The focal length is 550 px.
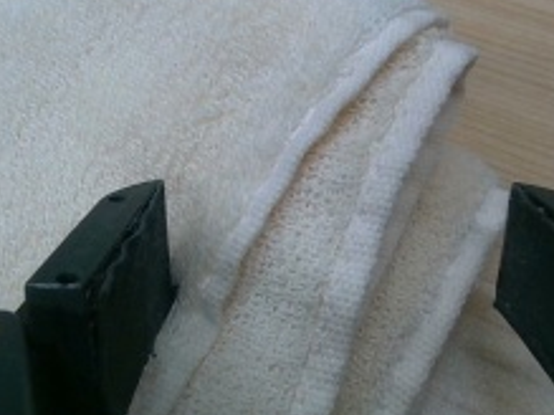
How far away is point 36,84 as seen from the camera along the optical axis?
113 mm

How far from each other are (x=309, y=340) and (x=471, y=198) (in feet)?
0.157

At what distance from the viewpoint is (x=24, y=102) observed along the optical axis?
0.113m

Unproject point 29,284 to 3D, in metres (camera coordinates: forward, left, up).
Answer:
(0.062, 0.027, -0.008)

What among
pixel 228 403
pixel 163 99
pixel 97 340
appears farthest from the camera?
pixel 163 99

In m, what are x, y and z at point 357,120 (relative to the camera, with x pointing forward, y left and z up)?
(0.094, -0.014, 0.015)

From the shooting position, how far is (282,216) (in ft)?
0.303

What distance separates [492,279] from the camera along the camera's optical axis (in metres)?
0.124

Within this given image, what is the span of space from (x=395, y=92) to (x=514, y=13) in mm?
91

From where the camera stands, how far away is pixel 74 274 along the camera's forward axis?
0.063 metres

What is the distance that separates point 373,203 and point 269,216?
0.68 inches

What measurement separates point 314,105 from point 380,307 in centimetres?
3.9

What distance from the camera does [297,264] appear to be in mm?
90

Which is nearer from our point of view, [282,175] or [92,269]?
[92,269]

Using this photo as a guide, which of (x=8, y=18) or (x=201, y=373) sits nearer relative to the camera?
(x=201, y=373)

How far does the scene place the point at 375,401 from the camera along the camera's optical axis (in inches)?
3.84

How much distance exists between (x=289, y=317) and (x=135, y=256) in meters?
0.029

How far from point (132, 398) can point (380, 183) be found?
1.96 inches

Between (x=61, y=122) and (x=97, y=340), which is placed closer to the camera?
(x=97, y=340)

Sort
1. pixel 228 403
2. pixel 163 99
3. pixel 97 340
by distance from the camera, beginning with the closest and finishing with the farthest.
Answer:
pixel 97 340, pixel 228 403, pixel 163 99

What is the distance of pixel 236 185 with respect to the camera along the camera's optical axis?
0.313 ft

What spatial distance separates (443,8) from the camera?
0.167 m

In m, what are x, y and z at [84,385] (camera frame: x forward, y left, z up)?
(0.064, 0.022, -0.020)
